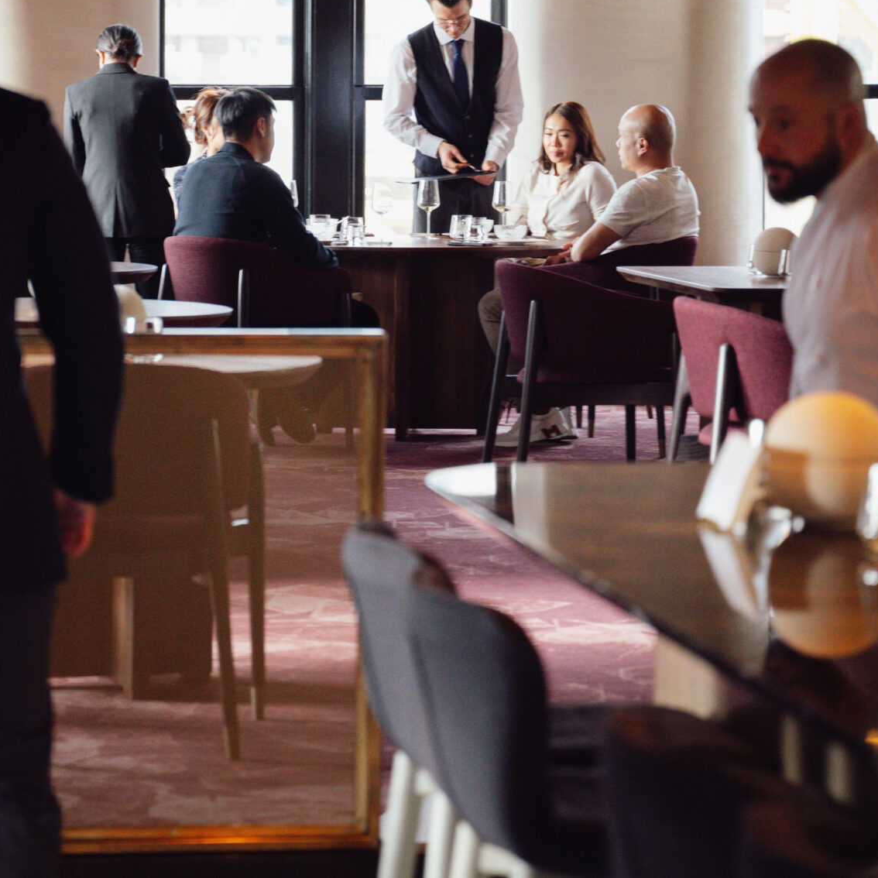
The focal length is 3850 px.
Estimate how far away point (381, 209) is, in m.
15.257
